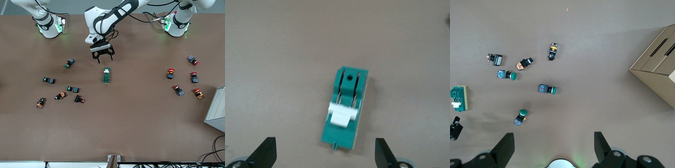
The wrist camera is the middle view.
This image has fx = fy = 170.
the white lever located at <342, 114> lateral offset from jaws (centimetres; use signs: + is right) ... +1.9
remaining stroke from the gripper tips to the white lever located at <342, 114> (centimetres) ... 5.3
